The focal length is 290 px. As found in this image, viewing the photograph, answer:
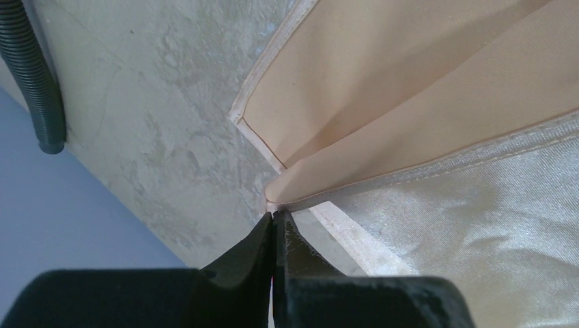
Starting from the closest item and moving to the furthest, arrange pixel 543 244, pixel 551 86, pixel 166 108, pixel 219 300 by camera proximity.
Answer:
pixel 219 300
pixel 551 86
pixel 543 244
pixel 166 108

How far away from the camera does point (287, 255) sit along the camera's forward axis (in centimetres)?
9.0

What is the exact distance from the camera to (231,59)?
15.0 cm

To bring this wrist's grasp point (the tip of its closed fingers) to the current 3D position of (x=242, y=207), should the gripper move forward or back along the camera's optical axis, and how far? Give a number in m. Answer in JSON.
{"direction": "forward", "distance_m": 0.079}

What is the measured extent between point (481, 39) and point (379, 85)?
37 millimetres

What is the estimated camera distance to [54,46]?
23.1cm

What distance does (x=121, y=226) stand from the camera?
39.6cm

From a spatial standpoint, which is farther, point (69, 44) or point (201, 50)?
point (69, 44)

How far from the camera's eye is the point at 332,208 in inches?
6.81

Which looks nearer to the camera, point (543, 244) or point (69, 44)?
point (543, 244)

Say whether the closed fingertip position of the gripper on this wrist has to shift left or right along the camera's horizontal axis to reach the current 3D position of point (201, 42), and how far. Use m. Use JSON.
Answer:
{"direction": "left", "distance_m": 0.041}

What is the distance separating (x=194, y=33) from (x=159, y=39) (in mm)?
31

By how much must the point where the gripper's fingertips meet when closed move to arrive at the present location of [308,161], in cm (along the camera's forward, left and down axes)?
(0.7, -1.6, -2.8)

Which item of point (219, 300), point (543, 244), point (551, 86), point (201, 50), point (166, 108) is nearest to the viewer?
point (219, 300)

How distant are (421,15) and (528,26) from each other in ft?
0.10

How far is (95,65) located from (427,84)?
231 mm

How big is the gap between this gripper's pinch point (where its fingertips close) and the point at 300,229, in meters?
0.06

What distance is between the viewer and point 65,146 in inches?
14.05

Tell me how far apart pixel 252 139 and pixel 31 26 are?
0.641ft

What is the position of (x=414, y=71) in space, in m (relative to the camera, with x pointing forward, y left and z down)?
(0.109, -0.045, -0.036)

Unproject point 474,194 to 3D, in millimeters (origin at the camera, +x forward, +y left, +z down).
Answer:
(123, -77, 12)

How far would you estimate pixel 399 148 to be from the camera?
0.13 meters

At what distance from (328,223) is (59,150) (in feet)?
1.11

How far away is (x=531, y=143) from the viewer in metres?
0.10

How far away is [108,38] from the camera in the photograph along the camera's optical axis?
0.19 metres

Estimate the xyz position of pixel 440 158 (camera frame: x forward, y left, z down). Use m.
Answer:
(0.122, -0.061, -0.003)

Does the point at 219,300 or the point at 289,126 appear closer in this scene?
the point at 219,300
